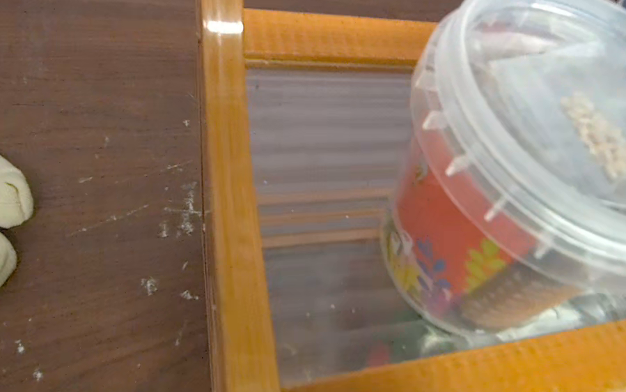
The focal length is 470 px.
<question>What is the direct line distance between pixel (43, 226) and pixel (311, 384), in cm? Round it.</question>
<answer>23 cm</answer>
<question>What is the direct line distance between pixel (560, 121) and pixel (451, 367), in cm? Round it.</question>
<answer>6 cm</answer>
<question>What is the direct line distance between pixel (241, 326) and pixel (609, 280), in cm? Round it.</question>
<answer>7 cm</answer>
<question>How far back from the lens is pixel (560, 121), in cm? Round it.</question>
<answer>10 cm</answer>
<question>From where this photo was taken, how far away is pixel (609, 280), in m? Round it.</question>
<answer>0.08 m</answer>
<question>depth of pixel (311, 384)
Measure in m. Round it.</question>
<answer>0.11 m</answer>
